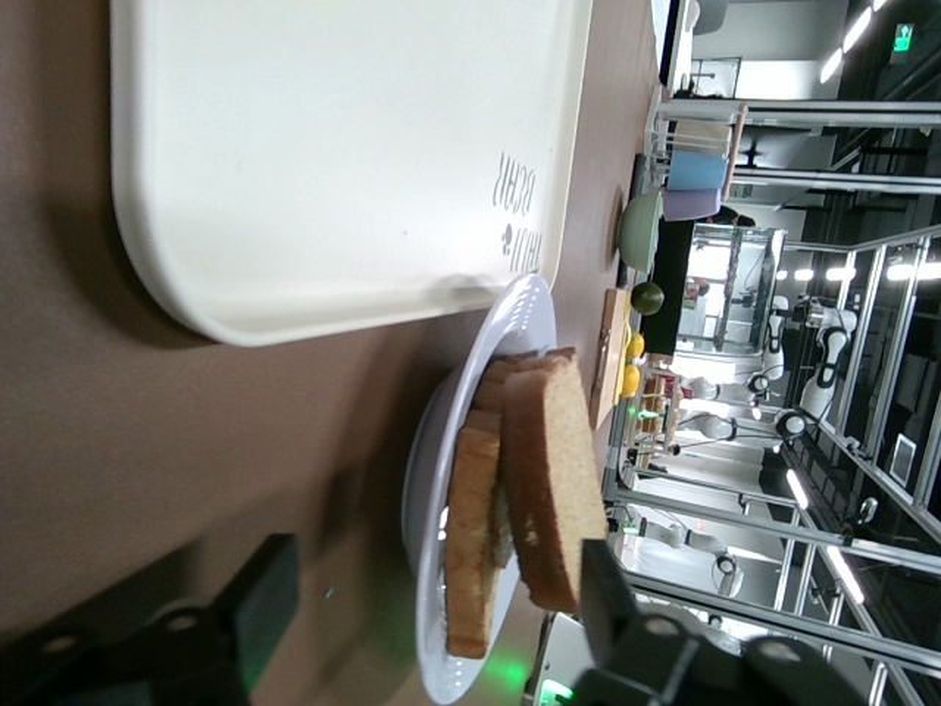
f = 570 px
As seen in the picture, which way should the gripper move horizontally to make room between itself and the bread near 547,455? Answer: Left.
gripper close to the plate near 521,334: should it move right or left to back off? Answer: Left.
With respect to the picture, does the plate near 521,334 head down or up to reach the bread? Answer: Down.
